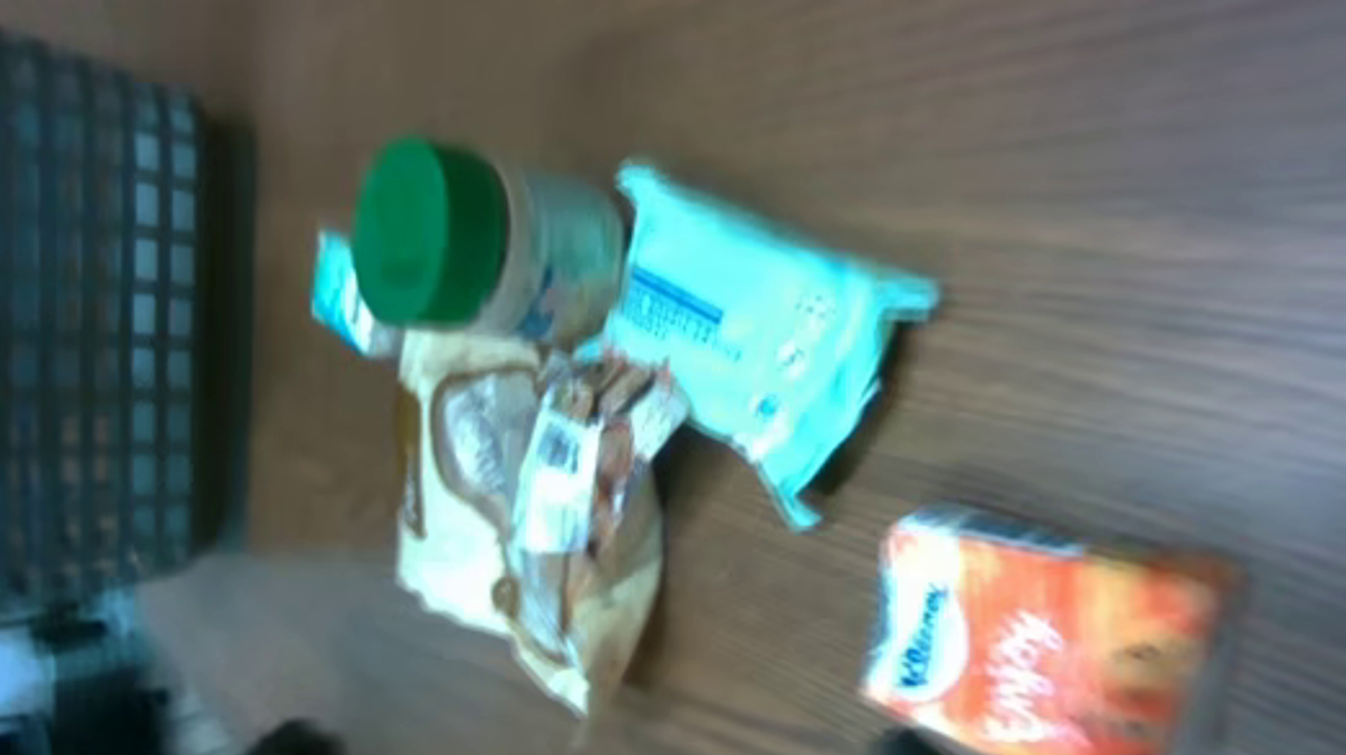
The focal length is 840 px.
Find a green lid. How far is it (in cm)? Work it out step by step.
Pixel: (431, 215)
Endpoints: (422, 324), (439, 144)
Size in the image = √((439 − 422)² + (324 − 144)²) = 181 px
Real size ≈ 5.9 cm
Distance from the camera = focal length × real size ÷ size in the image = 840 × 5.9 ÷ 181 = 27.4 cm
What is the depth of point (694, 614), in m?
0.307
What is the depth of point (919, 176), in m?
0.241
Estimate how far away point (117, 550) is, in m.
0.569
